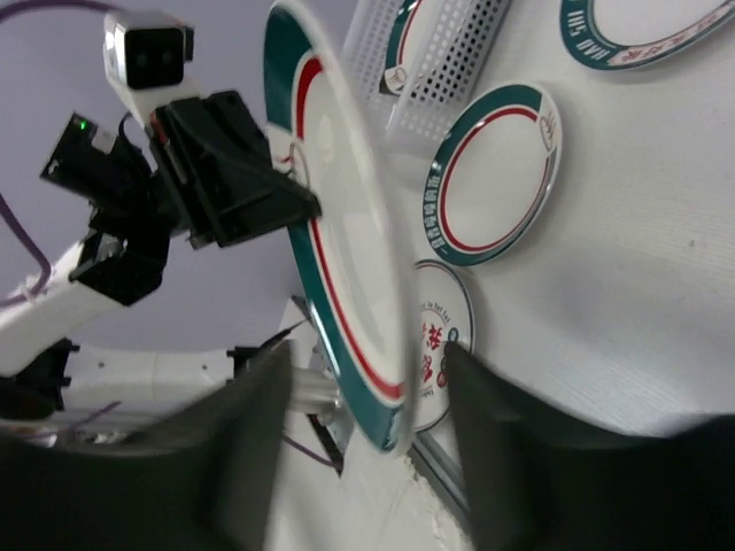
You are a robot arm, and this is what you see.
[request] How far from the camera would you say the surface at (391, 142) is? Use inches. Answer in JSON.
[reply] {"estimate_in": 20.4}
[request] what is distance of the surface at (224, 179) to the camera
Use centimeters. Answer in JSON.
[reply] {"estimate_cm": 29.2}
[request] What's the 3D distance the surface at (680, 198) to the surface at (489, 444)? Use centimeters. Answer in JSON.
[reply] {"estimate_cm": 31.2}
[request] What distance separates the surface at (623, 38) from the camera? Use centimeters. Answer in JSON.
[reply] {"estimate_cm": 37.6}
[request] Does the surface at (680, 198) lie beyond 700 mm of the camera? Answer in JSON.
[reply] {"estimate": false}
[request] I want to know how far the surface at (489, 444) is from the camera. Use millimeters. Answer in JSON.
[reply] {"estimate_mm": 81}
